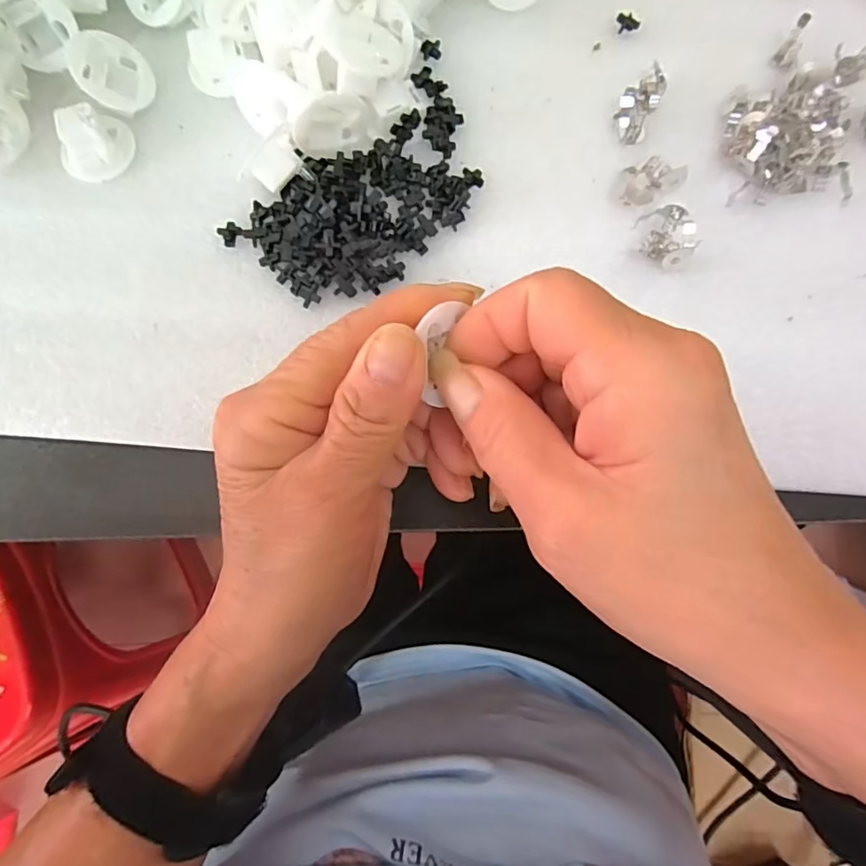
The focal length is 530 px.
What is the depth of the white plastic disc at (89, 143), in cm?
23.5
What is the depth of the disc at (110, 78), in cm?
23.4
